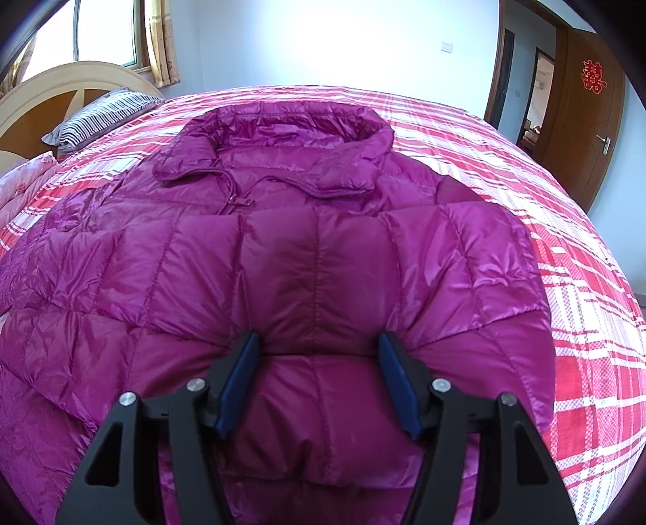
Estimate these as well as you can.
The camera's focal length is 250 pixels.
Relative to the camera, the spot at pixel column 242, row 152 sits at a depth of 24 centimeters.
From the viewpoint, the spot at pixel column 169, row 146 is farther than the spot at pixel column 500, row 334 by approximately 11 centimeters.
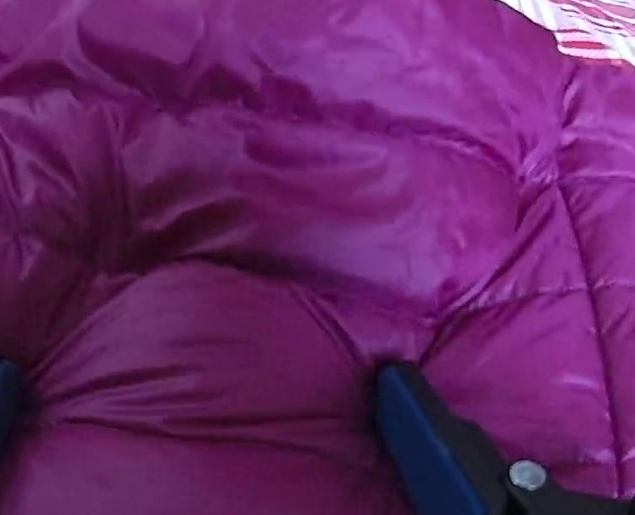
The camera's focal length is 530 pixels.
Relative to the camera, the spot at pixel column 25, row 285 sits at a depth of 11 centimeters.
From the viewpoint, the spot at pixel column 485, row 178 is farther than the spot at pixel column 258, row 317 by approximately 3 centimeters.
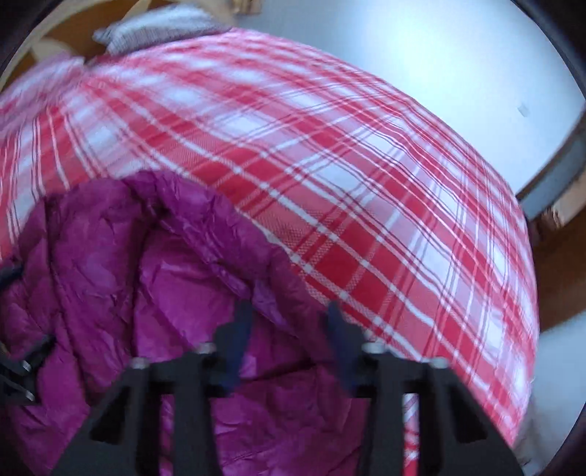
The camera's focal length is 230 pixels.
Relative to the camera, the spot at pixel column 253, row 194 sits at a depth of 22 centimeters.
